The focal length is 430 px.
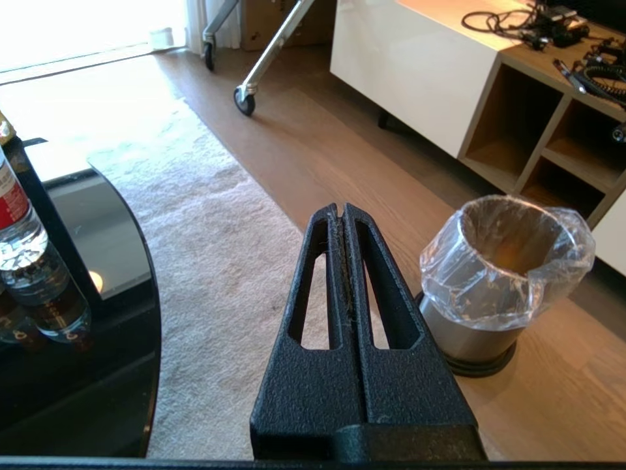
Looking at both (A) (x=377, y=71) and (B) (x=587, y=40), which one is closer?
(B) (x=587, y=40)

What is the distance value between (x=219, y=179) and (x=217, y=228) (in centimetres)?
20.5

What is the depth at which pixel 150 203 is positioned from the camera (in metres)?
1.156

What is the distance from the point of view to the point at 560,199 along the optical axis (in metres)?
1.065

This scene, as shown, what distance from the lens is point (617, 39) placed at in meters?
1.050

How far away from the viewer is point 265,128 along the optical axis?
146.3cm

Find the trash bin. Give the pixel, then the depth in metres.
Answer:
(499, 273), 0.658 metres

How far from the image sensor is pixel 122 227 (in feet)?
1.507

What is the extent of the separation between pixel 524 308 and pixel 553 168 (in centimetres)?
64.6

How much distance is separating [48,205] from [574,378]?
3.234ft

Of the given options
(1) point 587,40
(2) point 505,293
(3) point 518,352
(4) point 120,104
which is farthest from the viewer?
(4) point 120,104

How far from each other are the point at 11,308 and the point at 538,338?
0.971 meters

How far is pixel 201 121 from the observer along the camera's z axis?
146.0 cm

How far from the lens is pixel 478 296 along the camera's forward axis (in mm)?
666

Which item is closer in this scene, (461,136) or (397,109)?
(461,136)

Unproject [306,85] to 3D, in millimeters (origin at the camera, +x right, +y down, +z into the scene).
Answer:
(-28, -580, 1694)

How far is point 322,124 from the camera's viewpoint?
1510 millimetres

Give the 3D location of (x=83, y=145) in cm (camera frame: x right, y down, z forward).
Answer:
(-70.7, -27.5, 131.1)
